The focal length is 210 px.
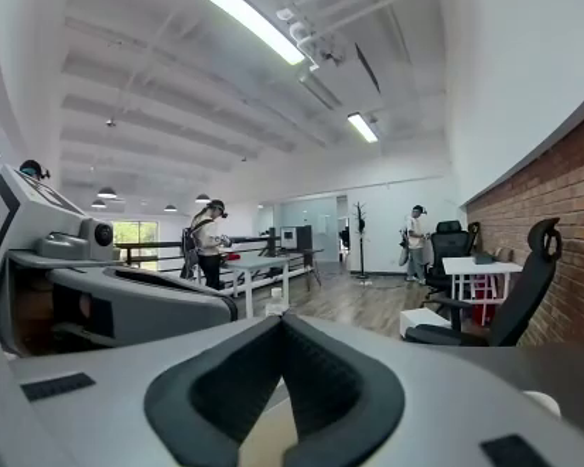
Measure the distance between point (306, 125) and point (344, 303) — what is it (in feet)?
11.730

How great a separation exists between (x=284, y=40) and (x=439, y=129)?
400.7 centimetres

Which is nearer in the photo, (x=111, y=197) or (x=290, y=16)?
(x=290, y=16)

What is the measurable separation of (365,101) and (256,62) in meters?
1.603

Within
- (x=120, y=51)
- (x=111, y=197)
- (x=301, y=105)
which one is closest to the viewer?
(x=120, y=51)

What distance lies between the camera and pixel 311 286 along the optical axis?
434.5 centimetres

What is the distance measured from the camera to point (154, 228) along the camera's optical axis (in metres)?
5.173

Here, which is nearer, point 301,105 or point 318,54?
point 318,54

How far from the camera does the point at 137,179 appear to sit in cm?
522.6

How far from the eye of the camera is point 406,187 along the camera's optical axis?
4345mm

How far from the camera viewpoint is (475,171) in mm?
1899

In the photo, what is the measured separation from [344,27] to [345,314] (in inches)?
137.57

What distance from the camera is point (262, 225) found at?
18.656 feet

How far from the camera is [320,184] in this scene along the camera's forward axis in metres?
5.453

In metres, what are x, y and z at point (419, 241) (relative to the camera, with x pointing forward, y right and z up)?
(3.761, 2.416, -0.184)

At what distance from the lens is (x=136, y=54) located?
1.856m

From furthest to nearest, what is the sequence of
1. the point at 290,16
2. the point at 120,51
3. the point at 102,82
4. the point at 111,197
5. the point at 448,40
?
the point at 111,197
the point at 102,82
the point at 120,51
the point at 448,40
the point at 290,16

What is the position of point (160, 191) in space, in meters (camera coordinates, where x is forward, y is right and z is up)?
(5.370, -3.735, 1.128)

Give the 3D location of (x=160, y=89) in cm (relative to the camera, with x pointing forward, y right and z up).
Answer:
(278.4, -224.6, 240.8)

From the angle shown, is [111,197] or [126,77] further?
[111,197]

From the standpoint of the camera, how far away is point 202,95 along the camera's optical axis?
3173 mm

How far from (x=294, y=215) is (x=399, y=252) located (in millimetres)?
2828

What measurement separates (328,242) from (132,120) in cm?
531.8
